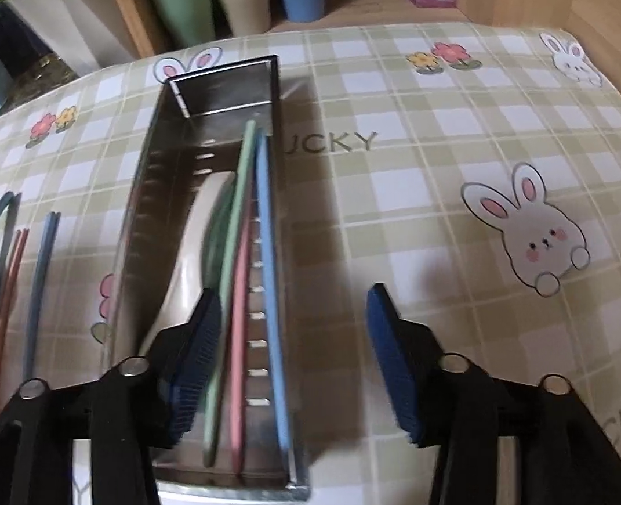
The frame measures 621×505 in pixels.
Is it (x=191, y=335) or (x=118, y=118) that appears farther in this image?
(x=118, y=118)

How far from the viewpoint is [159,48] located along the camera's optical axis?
1.103 ft

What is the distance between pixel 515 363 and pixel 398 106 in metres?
0.209

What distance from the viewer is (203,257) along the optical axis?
18.9cm

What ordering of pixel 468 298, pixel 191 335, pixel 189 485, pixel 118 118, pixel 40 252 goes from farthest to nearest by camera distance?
pixel 118 118 > pixel 40 252 > pixel 468 298 > pixel 189 485 > pixel 191 335

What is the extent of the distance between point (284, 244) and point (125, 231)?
0.300 ft

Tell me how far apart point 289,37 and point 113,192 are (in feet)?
0.795

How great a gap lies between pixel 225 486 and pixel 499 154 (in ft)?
0.878

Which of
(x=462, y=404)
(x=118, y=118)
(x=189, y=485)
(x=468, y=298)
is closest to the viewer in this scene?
(x=462, y=404)

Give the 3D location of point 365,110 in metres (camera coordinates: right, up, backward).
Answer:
(0.044, 0.111, -0.267)

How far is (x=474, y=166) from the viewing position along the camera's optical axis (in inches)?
9.11

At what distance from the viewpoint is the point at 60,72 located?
438mm

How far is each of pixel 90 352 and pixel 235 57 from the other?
11.71 inches

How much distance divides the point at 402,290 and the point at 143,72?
332 millimetres

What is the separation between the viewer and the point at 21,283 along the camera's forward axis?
0.216 meters

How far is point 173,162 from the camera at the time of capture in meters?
0.246

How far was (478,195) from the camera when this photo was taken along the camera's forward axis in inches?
8.64

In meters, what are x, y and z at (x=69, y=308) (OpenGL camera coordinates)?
(-0.164, -0.043, -0.204)

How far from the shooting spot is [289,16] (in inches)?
15.51

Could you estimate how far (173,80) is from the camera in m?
0.251

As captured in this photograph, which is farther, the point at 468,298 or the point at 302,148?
the point at 302,148

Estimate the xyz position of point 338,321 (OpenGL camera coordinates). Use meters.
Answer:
(0.015, -0.037, -0.189)

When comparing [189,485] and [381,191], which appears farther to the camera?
[381,191]
